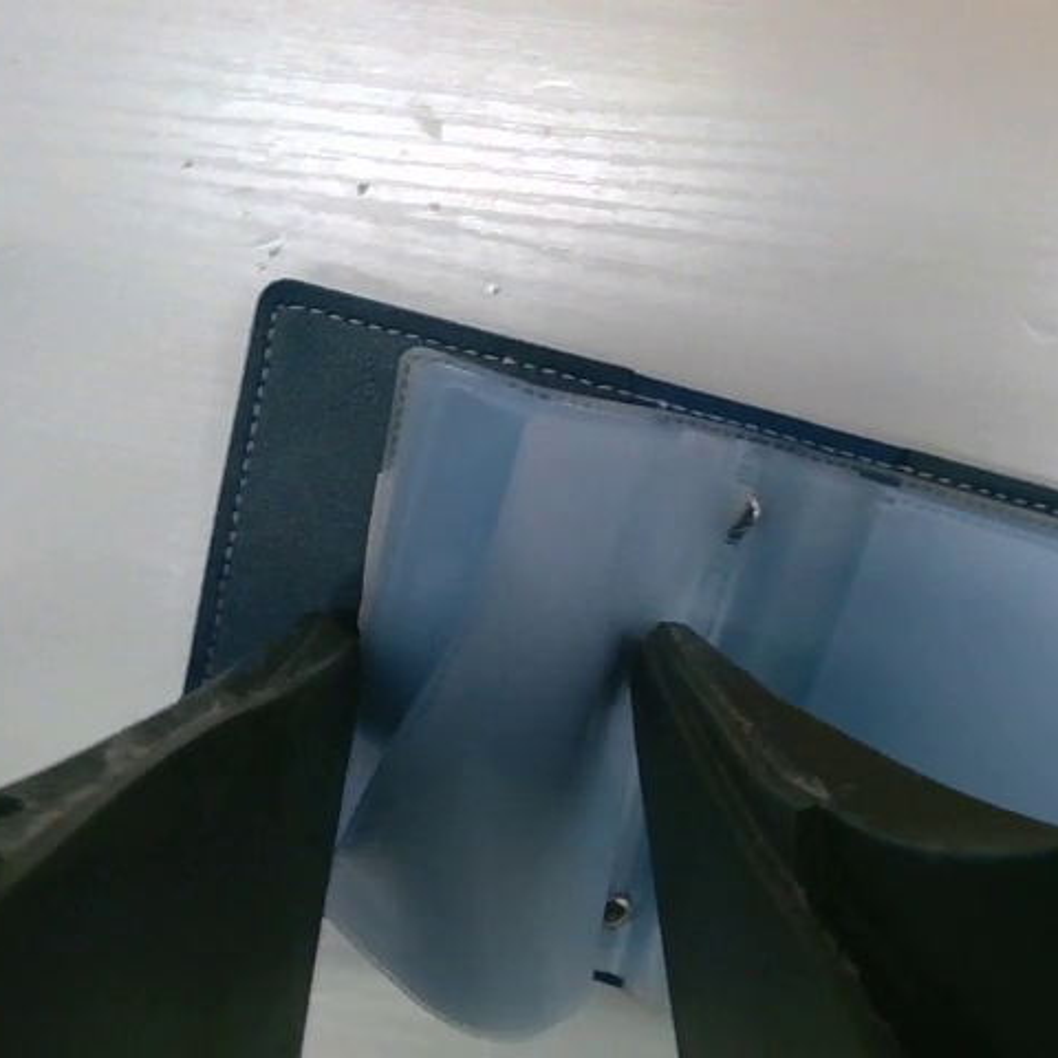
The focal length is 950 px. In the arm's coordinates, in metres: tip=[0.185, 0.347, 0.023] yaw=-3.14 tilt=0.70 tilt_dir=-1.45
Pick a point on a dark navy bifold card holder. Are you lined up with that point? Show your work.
Dark navy bifold card holder: pixel (525, 501)
Spot straight below the gripper: (492, 641)
Gap right in the picture ≈ 0.007 m
Gap up in the picture ≈ 0.026 m
Picture right, in the arm's axes = (cos(yaw), sin(yaw)) = (cos(-3.14), sin(-3.14)) = (-1.000, -0.002)
Picture up, in the arm's axes = (-sin(yaw), cos(yaw)) = (0.002, -1.000)
Move = gap right * picture right + gap up * picture up = 0.007 * (-1.000, -0.002) + 0.026 * (0.002, -1.000) = (-0.007, -0.026) m
New position = tip + move = (0.185, 0.347) + (-0.007, -0.026) = (0.178, 0.321) m
Distance to move = sqrt((-0.007)^2 + (-0.026)^2) = 0.027 m
Lined up (within 0.02 m)? 0.027 >= 0.02, so no
